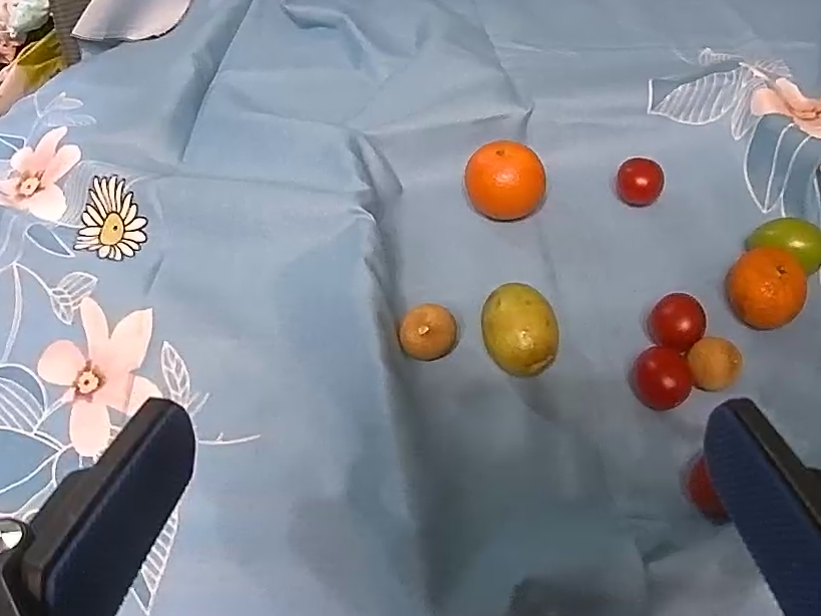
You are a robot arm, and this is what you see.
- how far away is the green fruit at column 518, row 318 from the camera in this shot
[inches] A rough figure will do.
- Approximately 11 inches
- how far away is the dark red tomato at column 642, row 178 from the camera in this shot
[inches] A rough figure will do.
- Approximately 14 inches
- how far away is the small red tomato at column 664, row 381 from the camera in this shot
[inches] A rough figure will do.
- Approximately 10 inches
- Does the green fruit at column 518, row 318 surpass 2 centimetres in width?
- Yep
